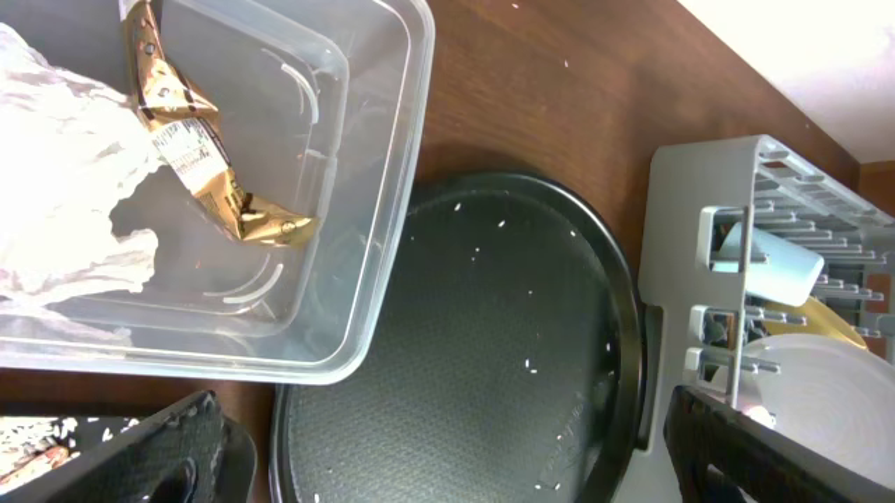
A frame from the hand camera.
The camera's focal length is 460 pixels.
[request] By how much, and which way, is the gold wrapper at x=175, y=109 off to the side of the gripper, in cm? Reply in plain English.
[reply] It comes to 13.1 centimeters left.
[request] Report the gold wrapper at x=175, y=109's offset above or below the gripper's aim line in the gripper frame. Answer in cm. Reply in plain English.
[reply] The gripper should go 3.9 centimeters up.
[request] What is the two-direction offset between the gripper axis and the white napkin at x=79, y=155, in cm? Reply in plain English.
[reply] Go 16.6 centimeters left and 2.2 centimeters up.
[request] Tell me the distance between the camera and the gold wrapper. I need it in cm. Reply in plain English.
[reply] The camera is 21.6 centimeters from the gold wrapper.
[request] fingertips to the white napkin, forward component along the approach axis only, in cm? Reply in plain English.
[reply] 13.0 centimeters forward.
